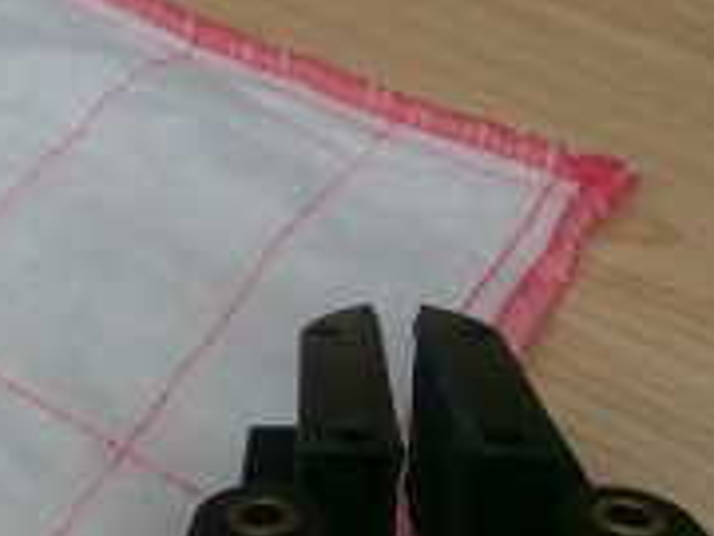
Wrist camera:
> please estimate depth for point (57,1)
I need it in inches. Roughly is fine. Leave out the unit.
8
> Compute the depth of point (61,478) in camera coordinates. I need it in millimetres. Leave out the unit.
124
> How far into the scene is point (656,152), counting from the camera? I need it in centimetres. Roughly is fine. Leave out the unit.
18
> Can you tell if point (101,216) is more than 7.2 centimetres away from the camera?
Yes.
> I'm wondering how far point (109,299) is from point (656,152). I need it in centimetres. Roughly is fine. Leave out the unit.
11
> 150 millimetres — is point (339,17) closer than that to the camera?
No.
